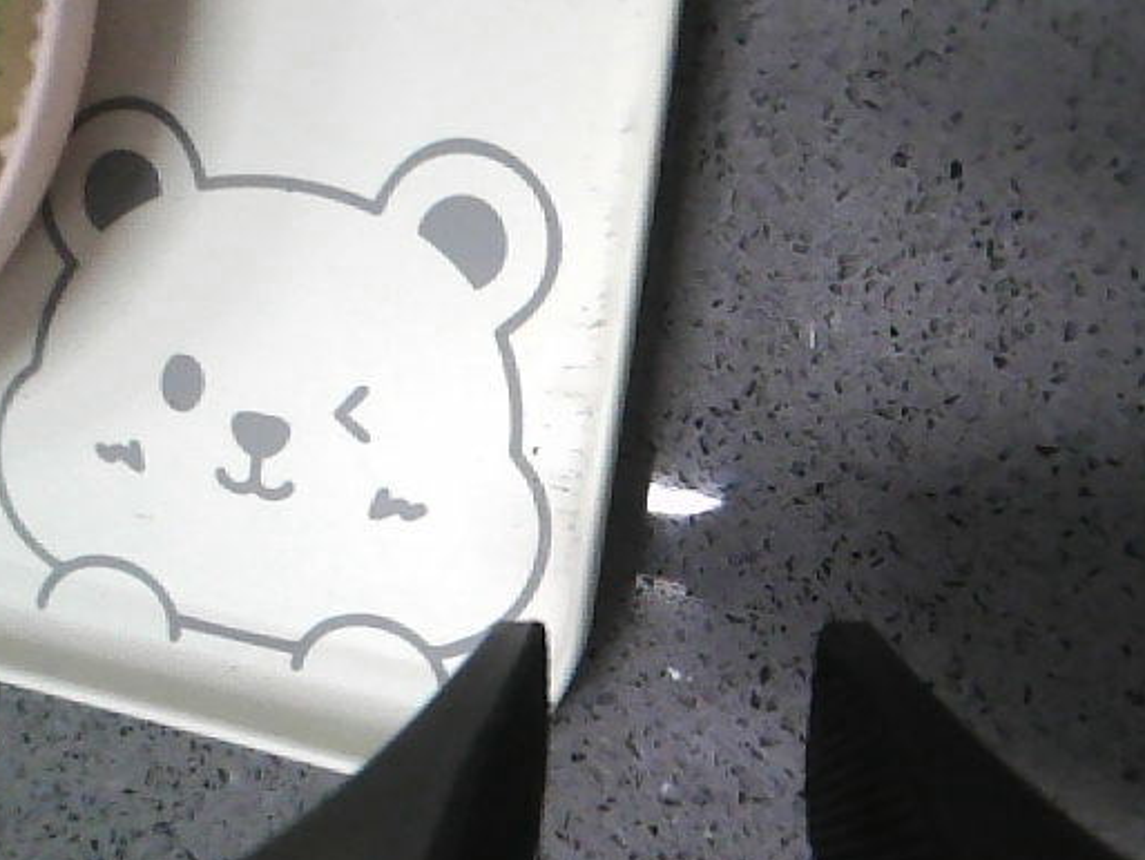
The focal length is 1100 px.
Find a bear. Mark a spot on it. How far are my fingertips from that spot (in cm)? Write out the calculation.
Where the fingertips would meet: pixel (685, 697), depth ≈ 12.0 cm
Bear: pixel (262, 412), depth ≈ 20.5 cm
Forward = object depth - fingertip depth = 20.5 - 12.0 = 8.5 cm
Right of the fingertips ≈ -7.8 cm
Down from the fingertips ≈ -3.2 cm
Distance = √(forward² + right² + down²) = √(8.5² + (-7.8)² + (-3.2)²) = 12.0 cm
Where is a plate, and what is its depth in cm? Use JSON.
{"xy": [27, 150], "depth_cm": 18.2}
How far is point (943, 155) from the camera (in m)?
0.178
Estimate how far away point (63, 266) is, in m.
0.212
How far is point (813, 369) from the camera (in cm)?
18.4
